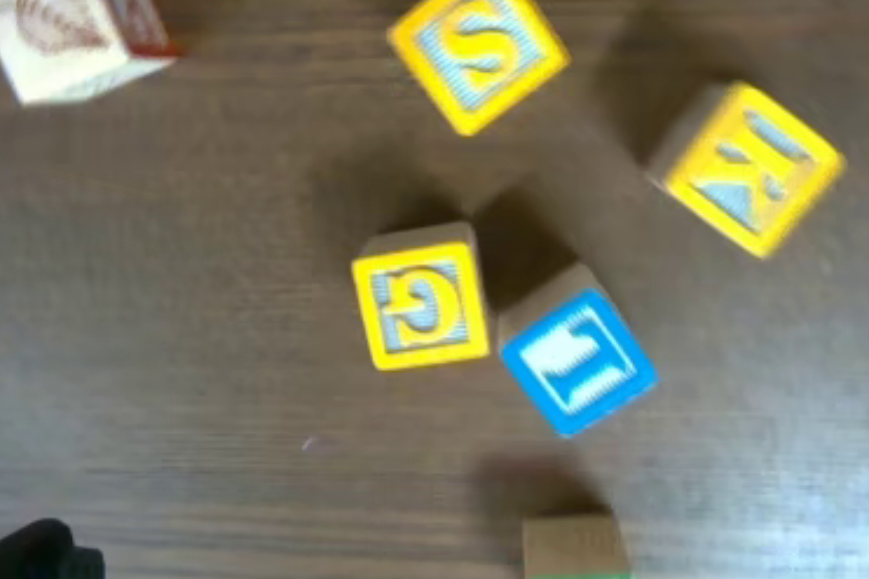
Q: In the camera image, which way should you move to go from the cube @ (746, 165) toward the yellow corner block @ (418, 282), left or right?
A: left
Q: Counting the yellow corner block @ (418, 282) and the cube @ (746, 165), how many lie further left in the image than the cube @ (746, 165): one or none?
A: one
